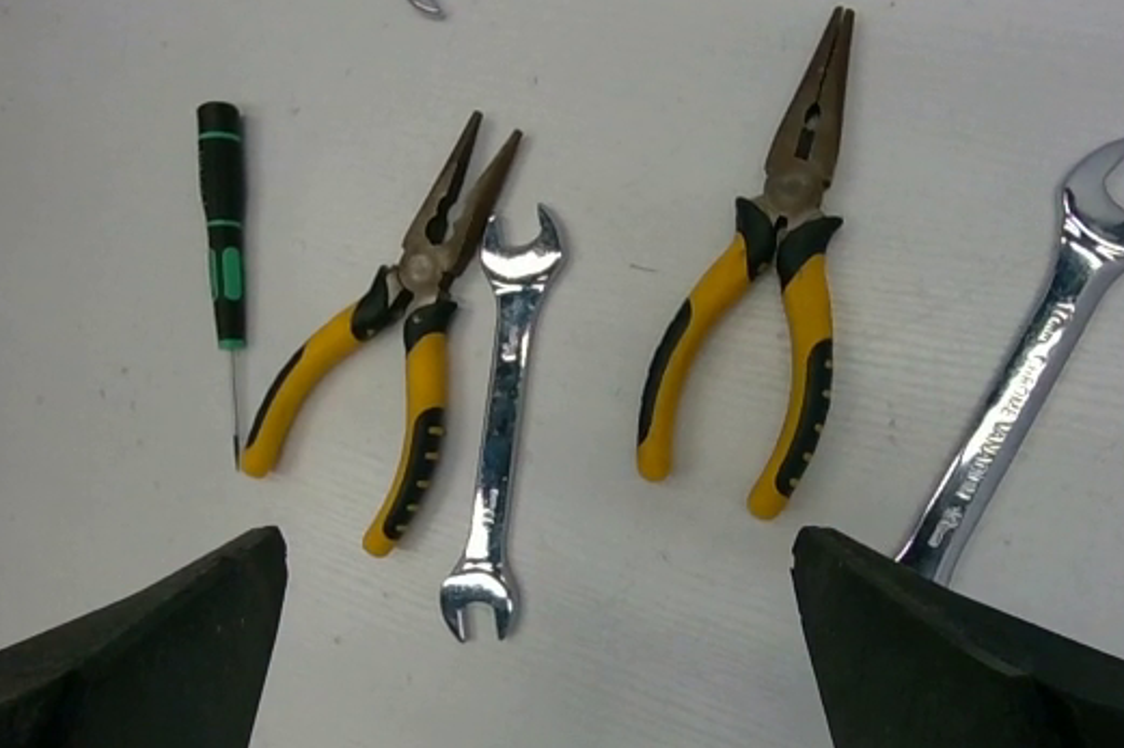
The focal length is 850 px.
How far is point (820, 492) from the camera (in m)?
0.270
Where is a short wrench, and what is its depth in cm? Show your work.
Location: (497, 423)
Edge pixels: (481, 604), (524, 245)
Size in the image = sqrt((524 - 481)**2 + (604 - 245)**2) = 362 px
Actual size ~ 12.9 cm
Depth = focal length * actual size / size in the image = 850 * 12.9 / 362 = 30.3 cm
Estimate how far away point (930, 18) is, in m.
0.263
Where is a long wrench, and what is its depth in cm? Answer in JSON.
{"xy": [1032, 402], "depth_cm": 25.0}
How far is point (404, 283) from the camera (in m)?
0.309
